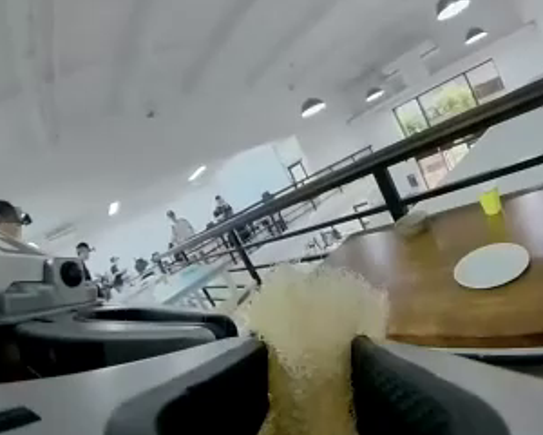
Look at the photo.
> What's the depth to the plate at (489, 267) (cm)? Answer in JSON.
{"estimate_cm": 45.5}
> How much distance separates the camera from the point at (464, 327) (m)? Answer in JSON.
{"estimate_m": 0.377}
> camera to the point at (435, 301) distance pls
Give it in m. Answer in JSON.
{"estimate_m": 0.479}
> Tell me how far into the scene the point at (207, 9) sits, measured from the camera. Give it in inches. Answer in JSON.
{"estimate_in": 116.8}
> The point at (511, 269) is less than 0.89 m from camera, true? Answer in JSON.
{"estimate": true}
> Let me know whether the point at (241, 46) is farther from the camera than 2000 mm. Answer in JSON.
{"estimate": true}
